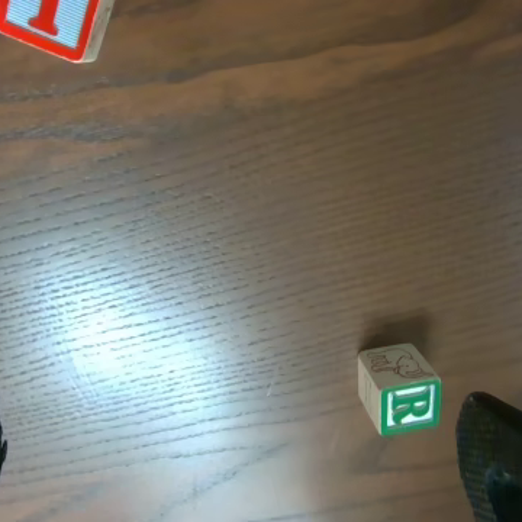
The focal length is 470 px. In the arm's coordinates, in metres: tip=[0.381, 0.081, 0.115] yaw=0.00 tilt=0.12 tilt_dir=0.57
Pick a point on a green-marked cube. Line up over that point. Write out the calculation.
Green-marked cube: at (399, 390)
Where the gripper would land: (194, 236)
Error right in the image: about 0.094 m
Error up in the image: about -0.069 m
Image right, in the arm's axes = (cos(yaw), sin(yaw)) = (cos(0.00), sin(0.00)) = (1.000, 0.000)
Image up, in the arm's axes = (-sin(yaw), cos(yaw)) = (0.000, 1.000)
Move = error right * image right + error up * image up = 0.094 * (1.000, 0.000) + (-0.069) * (0.000, 1.000) = (0.094, -0.069) m
Target = tip + move = (0.381, 0.081) + (0.094, -0.069) = (0.475, 0.012) m
Length of the move = sqrt(0.094^2 + (-0.069)^2) = 0.117 m
Already lined up (within 0.02 m)? 0.117 >= 0.02, so no
